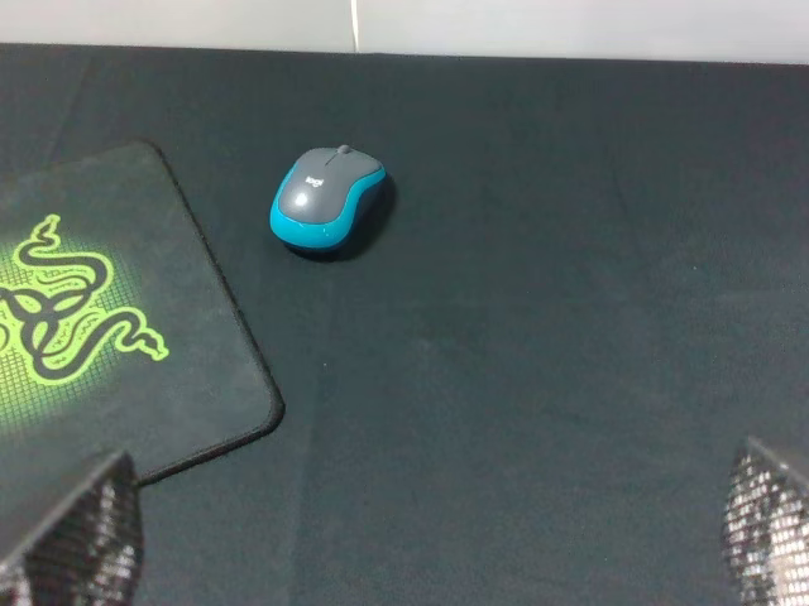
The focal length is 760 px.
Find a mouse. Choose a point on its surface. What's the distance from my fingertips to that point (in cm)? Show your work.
Where the fingertips would meet: pixel (431, 502), depth ≈ 12.0 cm
Mouse: pixel (330, 188), depth ≈ 48.8 cm
Ahead = object depth - fingertip depth = 48.8 - 12.0 = 36.8 cm
Right of the fingertips ≈ -5.0 cm
Down from the fingertips ≈ -10.7 cm
Straight-line distance = √(ahead² + right² + down²) = √(36.8² + (-5.0)² + (-10.7)²) = 38.6 cm
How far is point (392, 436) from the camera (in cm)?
41.5
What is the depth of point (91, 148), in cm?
58.4
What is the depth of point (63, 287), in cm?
48.8
